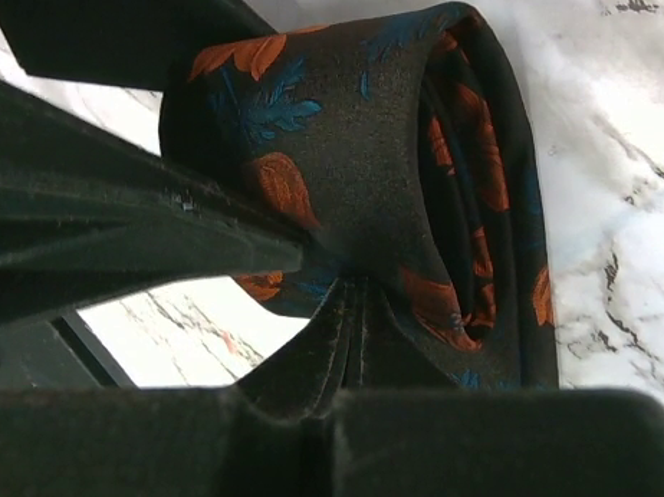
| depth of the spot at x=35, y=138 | 3 in |
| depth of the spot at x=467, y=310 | 5 in |
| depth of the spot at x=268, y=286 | 6 in |
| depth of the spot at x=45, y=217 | 4 in |
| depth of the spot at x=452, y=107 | 5 in |
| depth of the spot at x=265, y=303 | 6 in |
